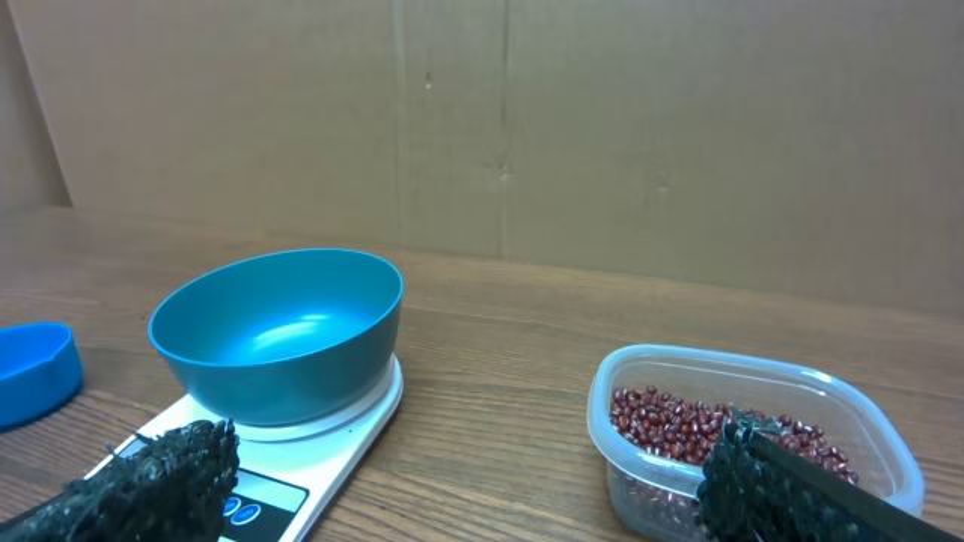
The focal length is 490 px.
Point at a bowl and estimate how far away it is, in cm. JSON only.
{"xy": [273, 331], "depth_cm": 40.6}
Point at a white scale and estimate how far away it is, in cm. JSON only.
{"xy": [298, 458], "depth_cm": 31.2}
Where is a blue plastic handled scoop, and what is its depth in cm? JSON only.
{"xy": [41, 374], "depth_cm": 36.8}
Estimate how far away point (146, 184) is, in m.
0.811
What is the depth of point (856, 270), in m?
0.537
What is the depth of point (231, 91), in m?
0.695
